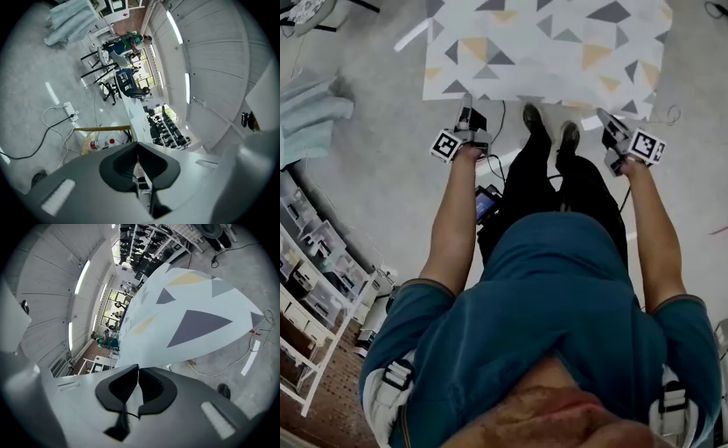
Looking at this photo, is the spot at pixel column 84, row 305 or the spot at pixel column 92, row 304 farther from where the picture was taken? Tell me briefly. Answer: The spot at pixel column 92, row 304 is further.
How far away does the spot at pixel column 79, row 318 sit from the point where this was shot? Tell me briefly. Answer: About 2.43 meters from the camera.
What is the distance between the spot at pixel column 81, row 321 and the spot at pixel column 92, row 304, measured point to point? Tell me briefly. Answer: Just about 1.19 meters.
